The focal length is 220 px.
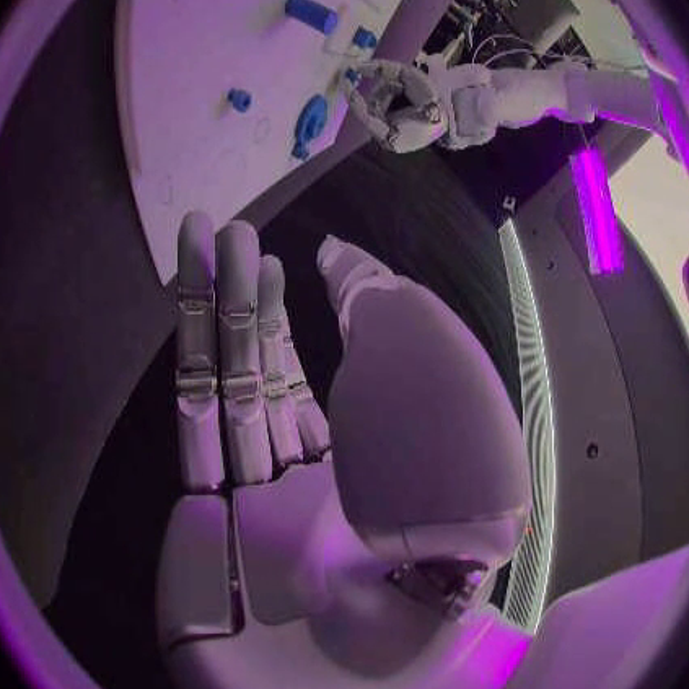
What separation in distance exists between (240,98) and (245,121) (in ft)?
0.17

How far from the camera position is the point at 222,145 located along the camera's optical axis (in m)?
0.14

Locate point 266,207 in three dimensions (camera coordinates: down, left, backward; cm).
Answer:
(-19.0, 13.7, -33.9)

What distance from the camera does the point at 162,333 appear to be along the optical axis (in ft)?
0.74

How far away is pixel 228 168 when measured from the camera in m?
0.17

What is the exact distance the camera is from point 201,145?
4.76 inches

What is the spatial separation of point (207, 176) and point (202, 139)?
38 millimetres

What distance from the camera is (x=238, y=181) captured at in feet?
0.67

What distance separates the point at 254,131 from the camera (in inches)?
6.62

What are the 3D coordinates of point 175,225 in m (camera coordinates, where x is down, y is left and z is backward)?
(-0.083, 0.152, -0.150)

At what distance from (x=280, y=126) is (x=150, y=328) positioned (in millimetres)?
244

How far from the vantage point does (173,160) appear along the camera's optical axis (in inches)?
4.14

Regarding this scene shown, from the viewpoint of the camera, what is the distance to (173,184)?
12.0 centimetres

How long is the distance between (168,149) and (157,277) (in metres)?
0.12

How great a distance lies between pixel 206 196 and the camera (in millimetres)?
167

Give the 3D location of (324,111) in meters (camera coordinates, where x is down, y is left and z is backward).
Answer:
(-0.262, 0.028, -0.240)

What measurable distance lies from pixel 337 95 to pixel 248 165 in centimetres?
18.7
